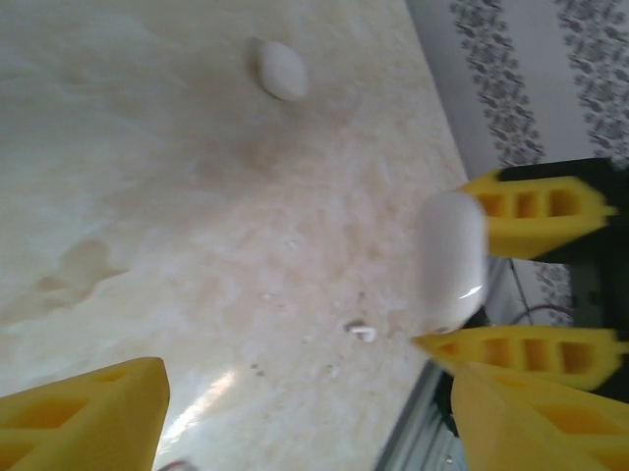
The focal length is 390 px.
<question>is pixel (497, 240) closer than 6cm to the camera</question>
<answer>Nope</answer>
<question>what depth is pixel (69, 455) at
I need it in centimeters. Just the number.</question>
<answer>5.9</answer>
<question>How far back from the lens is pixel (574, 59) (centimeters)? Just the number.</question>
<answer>56.5</answer>
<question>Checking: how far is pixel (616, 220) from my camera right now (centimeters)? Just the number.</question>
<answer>12.9</answer>
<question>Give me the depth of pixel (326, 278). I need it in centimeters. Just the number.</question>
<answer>34.8</answer>
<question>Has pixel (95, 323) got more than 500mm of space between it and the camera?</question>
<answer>Nope</answer>
